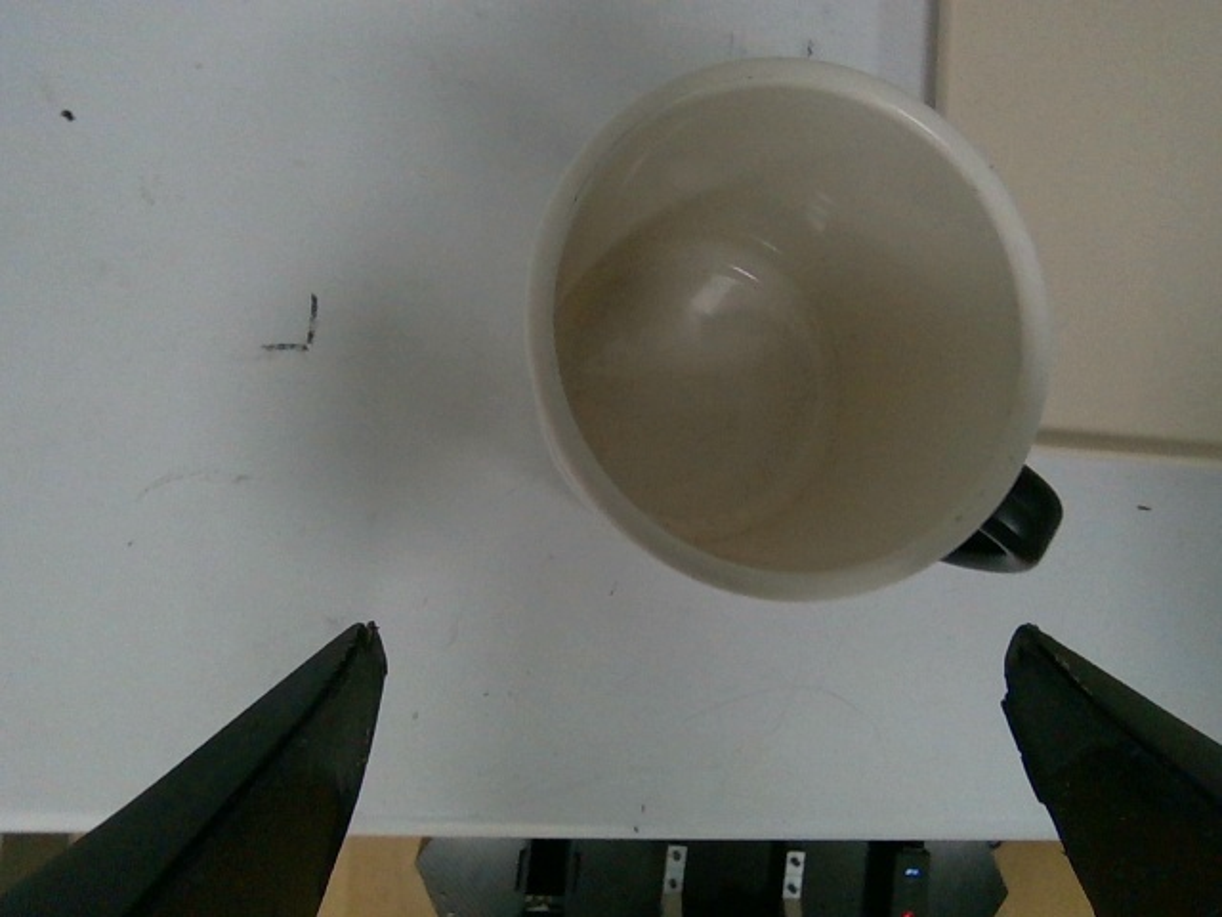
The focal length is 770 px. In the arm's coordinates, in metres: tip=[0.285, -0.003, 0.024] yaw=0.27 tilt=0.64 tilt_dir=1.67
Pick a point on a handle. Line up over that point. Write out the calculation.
Handle: pixel (1012, 539)
Where the gripper would land: (582, 588)
Error right in the picture: about 0.081 m
Error up in the picture: about 0.015 m
Picture right, in the arm's axes = (cos(yaw), sin(yaw)) = (cos(0.27), sin(0.27)) = (0.964, 0.267)
Picture up, in the arm's axes = (-sin(yaw), cos(yaw)) = (-0.267, 0.964)
Move = error right * picture right + error up * picture up = 0.081 * (0.964, 0.267) + 0.015 * (-0.267, 0.964) = (0.074, 0.036) m
Goal = tip + move = (0.285, -0.003) + (0.074, 0.036) = (0.359, 0.033) m
Length of the move = sqrt(0.074^2 + 0.036^2) = 0.082 m
Lined up before the move (within 0.02 m)? 0.082 >= 0.02, so no
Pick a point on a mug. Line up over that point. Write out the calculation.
Mug: pixel (791, 333)
Where the gripper would land: (582, 588)
Error right in the picture: about 0.055 m
Error up in the picture: about 0.073 m
Picture right, in the arm's axes = (cos(yaw), sin(yaw)) = (cos(0.27), sin(0.27)) = (0.964, 0.267)
Picture up, in the arm's axes = (-sin(yaw), cos(yaw)) = (-0.267, 0.964)
Move = error right * picture right + error up * picture up = 0.055 * (0.964, 0.267) + 0.073 * (-0.267, 0.964) = (0.034, 0.085) m
Goal = tip + move = (0.285, -0.003) + (0.034, 0.085) = (0.319, 0.082) m
Length of the move = sqrt(0.034^2 + 0.085^2) = 0.092 m
Lined up before the move (within 0.02 m)? 0.092 >= 0.02, so no
